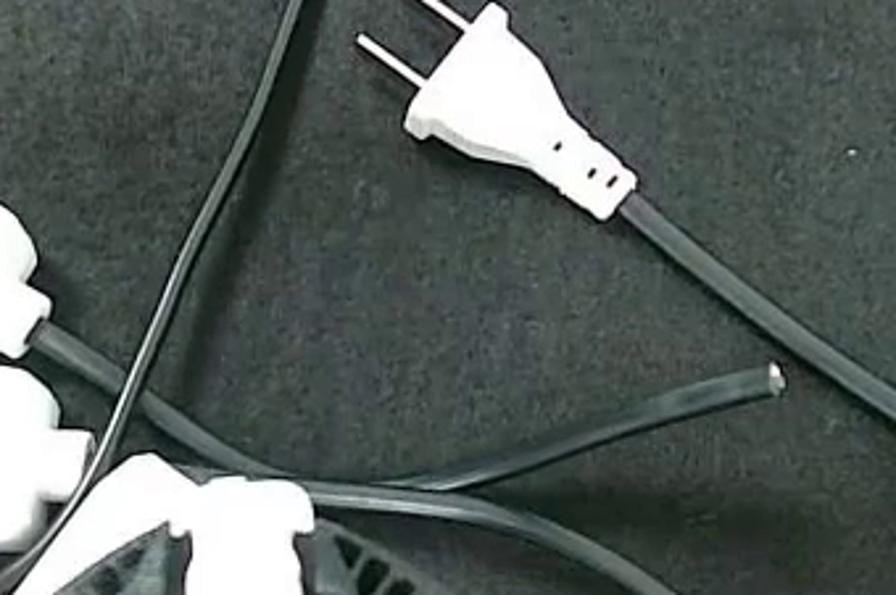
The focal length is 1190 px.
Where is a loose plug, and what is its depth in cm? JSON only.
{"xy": [499, 106], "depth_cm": 19.8}
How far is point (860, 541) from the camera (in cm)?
19.2
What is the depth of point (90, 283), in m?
0.206
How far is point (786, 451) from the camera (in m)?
0.195
